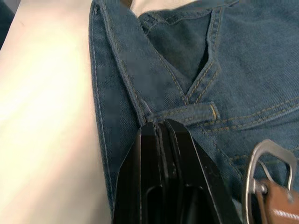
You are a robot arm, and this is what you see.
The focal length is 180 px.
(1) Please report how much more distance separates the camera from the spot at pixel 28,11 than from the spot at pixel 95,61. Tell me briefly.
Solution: I'd say 68 mm.
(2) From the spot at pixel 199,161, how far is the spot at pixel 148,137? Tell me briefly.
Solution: 21 mm or so.
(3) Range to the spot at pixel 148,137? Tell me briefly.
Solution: Looks like 72 mm.
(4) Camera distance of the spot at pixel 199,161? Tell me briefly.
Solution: The depth is 63 mm.
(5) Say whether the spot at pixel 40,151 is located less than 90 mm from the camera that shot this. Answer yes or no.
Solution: No
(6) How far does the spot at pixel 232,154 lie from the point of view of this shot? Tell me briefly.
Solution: 108 mm, roughly.
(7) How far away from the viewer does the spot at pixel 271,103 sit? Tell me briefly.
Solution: I'd estimate 137 mm.
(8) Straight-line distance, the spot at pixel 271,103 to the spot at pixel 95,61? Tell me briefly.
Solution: My estimate is 138 mm.
